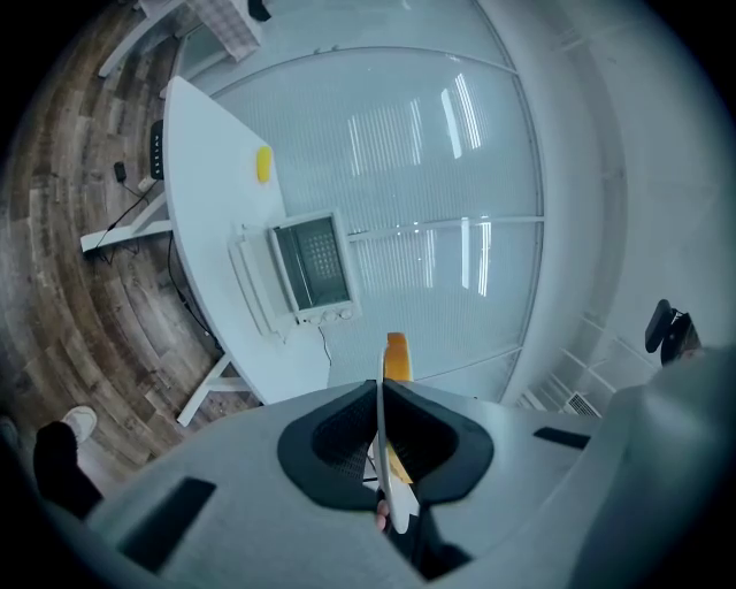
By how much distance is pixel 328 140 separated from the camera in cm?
64.1

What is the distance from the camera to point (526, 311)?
115.0 cm

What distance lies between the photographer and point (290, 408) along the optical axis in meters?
0.066

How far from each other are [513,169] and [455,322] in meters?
1.056

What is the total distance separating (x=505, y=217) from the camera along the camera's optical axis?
0.851 metres

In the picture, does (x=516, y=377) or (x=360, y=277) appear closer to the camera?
(x=360, y=277)

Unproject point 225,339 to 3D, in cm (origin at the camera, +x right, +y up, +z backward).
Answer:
(-33.5, -10.5, -31.9)

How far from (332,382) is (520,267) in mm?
1599

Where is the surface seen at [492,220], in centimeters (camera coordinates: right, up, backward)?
(69.9, 43.2, -85.0)

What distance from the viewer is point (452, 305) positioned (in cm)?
104.8

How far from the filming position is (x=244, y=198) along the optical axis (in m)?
0.430

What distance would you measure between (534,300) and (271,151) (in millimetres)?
1999

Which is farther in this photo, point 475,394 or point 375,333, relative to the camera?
point 475,394

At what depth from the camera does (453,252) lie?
3.007 feet

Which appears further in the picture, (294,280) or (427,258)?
(427,258)

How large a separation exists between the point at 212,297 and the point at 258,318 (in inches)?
5.85

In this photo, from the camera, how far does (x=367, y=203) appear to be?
30.54 inches
